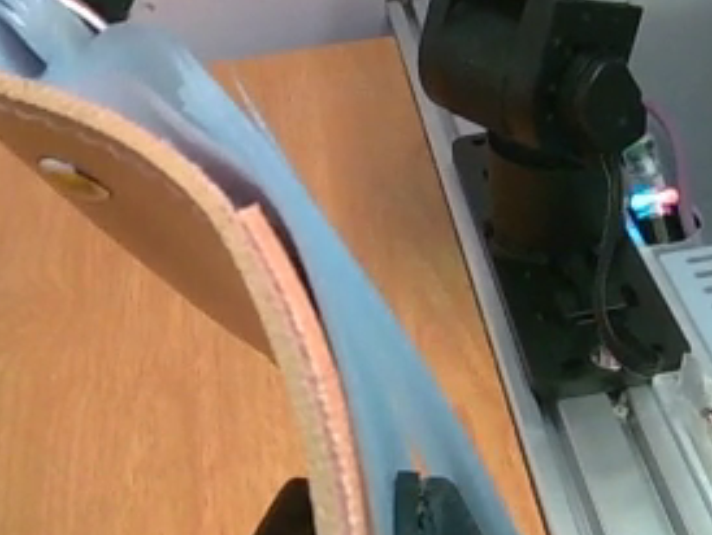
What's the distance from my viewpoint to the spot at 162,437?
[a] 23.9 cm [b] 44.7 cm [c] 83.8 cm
[b]
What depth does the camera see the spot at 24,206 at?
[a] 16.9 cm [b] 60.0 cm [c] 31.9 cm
[b]
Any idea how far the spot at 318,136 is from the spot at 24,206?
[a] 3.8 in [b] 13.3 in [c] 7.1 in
[c]
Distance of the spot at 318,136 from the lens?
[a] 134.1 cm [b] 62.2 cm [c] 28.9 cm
[b]
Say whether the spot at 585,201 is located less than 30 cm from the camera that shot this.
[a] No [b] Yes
[a]
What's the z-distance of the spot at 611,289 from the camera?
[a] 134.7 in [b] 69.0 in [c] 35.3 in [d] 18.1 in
[d]
